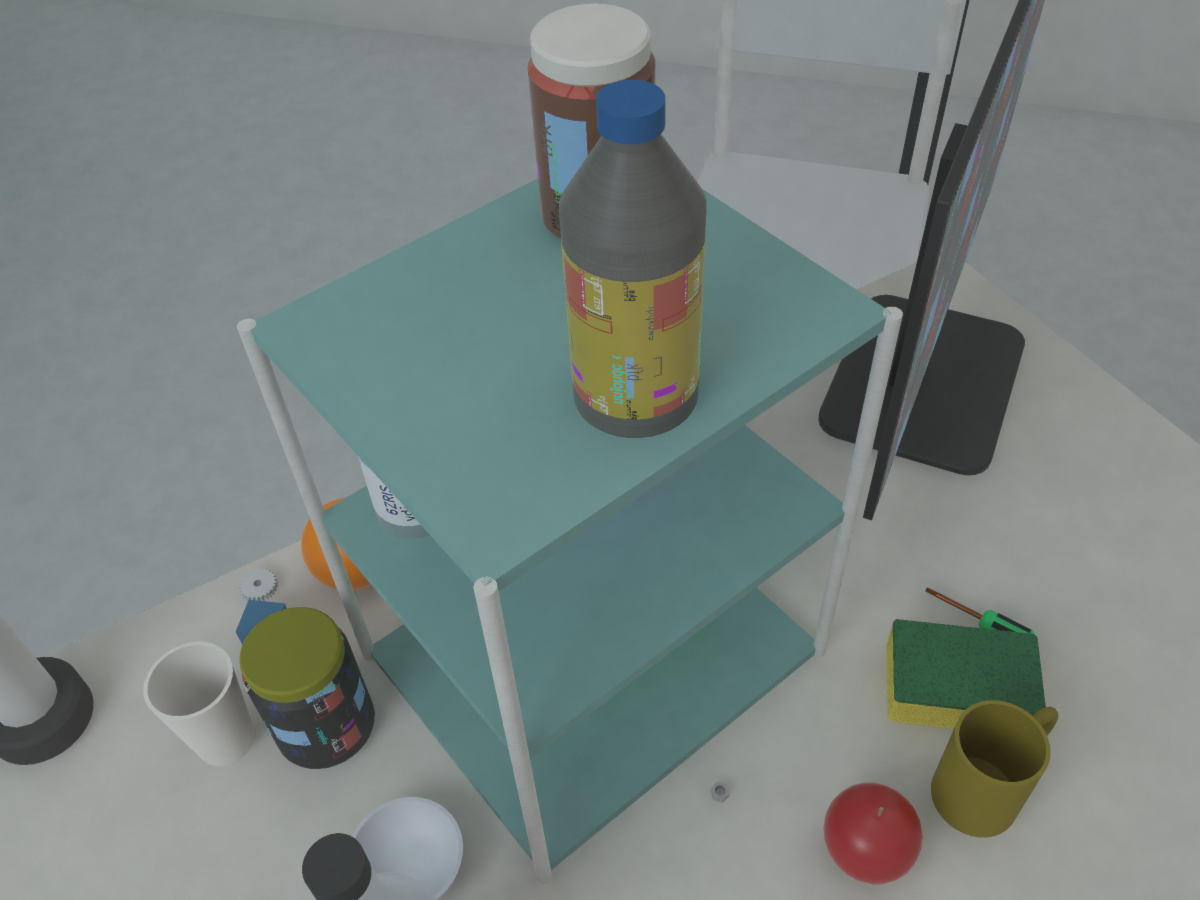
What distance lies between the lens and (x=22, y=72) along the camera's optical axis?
134.28 inches

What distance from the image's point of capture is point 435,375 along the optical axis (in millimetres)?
629

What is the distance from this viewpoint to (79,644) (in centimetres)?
96.9

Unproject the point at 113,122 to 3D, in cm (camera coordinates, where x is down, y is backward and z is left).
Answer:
(-94.8, -320.8, 140.8)

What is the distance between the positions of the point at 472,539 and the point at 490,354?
0.132 m

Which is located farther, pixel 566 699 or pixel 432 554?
pixel 432 554

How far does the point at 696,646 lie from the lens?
0.933m

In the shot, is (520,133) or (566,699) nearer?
(566,699)

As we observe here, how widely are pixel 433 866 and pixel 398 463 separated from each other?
386 millimetres

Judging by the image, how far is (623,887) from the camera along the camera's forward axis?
815mm

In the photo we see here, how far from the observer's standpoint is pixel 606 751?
874 millimetres

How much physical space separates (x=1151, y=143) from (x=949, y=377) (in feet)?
7.441

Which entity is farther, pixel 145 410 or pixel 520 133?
pixel 520 133

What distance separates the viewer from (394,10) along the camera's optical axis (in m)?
3.438

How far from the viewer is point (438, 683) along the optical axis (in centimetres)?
91.9

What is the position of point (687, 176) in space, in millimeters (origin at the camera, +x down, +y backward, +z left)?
(-125, -506, -40)

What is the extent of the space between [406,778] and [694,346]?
0.485m

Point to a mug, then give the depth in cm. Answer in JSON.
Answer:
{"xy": [999, 756], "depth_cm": 84.9}

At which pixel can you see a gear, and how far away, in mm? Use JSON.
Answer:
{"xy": [258, 579], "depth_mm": 997}
